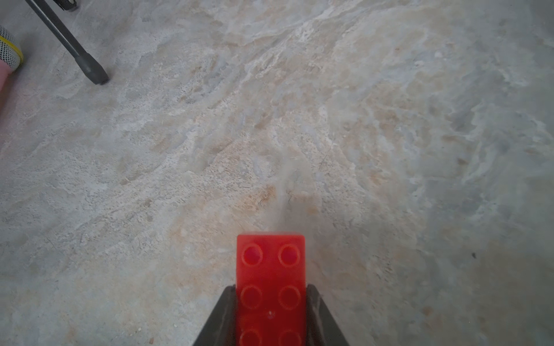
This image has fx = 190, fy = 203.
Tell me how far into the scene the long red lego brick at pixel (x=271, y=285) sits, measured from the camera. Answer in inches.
It's 3.3 inches away.
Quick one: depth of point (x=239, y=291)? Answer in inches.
It's roughly 3.4 inches from the lens.
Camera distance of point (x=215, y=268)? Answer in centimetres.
Somewhere near 14.0 centimetres.
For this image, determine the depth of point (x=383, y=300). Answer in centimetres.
Roughly 11.6 centimetres from the viewpoint.
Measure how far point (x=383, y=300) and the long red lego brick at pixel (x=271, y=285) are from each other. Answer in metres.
I get 0.079 metres.
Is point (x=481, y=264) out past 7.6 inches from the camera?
no
